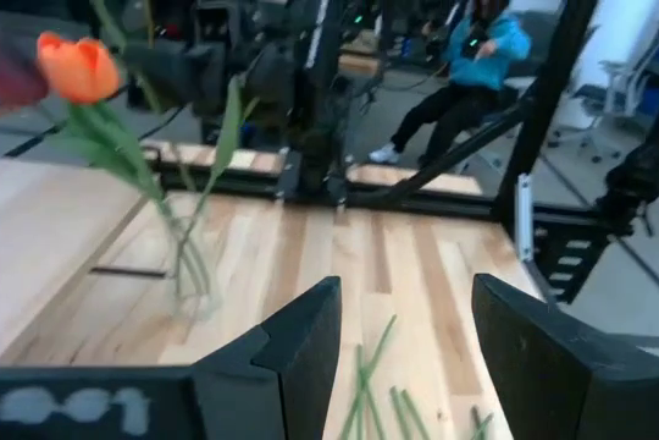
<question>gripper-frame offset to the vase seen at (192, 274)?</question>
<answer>232 mm left, 164 mm down, 329 mm forward.</answer>
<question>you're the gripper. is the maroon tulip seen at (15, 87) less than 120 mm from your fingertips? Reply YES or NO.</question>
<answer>NO.</answer>
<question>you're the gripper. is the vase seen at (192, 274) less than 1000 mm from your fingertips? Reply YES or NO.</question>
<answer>YES.</answer>
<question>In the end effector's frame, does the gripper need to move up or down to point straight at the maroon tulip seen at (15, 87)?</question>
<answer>Up.</answer>
